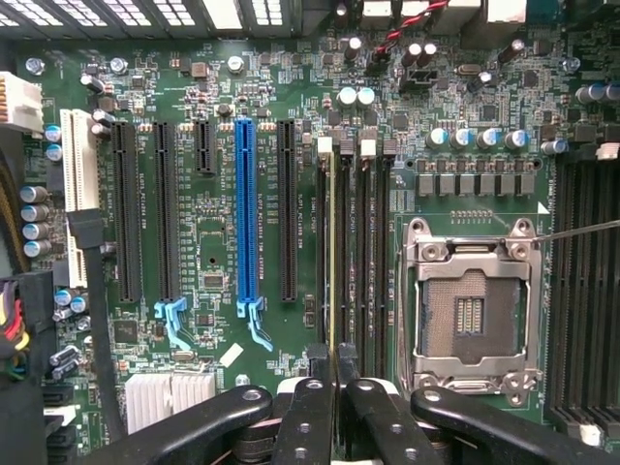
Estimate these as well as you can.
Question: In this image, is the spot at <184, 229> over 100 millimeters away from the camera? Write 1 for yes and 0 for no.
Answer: 1

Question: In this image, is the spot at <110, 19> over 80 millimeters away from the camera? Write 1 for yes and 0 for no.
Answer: 1

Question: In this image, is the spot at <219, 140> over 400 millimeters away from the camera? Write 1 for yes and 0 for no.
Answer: 0

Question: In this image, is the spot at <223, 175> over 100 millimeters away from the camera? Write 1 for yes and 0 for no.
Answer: 1

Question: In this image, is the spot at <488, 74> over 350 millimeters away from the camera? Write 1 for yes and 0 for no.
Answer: 0

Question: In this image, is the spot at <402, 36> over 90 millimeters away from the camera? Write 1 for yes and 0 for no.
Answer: 1

